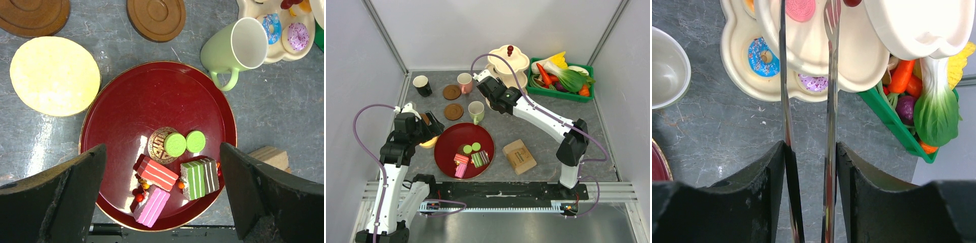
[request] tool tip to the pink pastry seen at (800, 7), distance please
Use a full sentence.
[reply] From the end effector fingertips to the pink pastry seen at (800, 7) it is 6.8 inches.
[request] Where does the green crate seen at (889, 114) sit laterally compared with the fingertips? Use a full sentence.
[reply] The left-right offset of the green crate seen at (889, 114) with respect to the end effector is 7.0 inches to the right.
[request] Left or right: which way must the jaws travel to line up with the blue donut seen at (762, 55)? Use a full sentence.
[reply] The lateral correction needed for the blue donut seen at (762, 55) is to the left.
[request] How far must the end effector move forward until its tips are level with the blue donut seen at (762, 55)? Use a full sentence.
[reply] Along the gripper's pointing direction, the blue donut seen at (762, 55) lies ahead of the fingertips by 7.9 inches.
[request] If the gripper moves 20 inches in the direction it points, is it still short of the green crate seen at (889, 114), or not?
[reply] No.
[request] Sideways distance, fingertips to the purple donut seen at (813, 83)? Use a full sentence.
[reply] The sideways correction needed to align the end effector with the purple donut seen at (813, 83) is 0.2 inches to the right.
